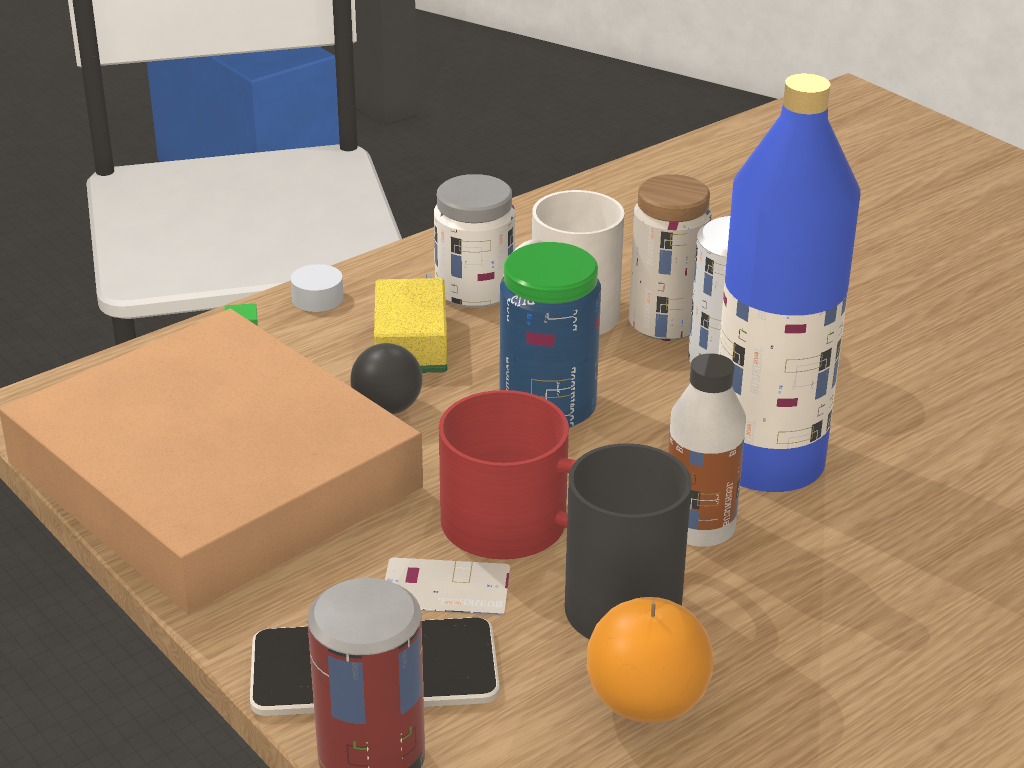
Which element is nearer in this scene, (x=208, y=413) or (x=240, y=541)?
(x=240, y=541)

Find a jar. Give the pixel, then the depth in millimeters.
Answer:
(473, 238), 1507 millimeters

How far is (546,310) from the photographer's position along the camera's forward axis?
1.334m

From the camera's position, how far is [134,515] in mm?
1227

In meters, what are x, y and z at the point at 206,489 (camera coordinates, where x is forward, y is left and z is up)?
(1.252, 0.213, -0.074)

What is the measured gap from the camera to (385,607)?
3.422 ft

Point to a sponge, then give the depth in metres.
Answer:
(413, 319), 1.465 metres

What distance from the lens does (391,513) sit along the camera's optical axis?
131.3cm

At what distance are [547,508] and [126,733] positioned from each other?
4.355 feet

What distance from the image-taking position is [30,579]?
2.672m

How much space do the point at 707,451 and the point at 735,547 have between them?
0.289ft

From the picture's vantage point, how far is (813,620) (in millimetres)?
1219

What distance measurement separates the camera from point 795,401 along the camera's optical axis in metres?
1.293

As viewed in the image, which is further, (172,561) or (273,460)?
(273,460)

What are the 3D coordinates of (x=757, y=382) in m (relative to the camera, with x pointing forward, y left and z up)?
(1.289, -0.177, 0.001)

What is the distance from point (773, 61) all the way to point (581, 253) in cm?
280.3

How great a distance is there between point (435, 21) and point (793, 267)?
3.340 metres

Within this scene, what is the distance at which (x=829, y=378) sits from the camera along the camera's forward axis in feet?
4.264
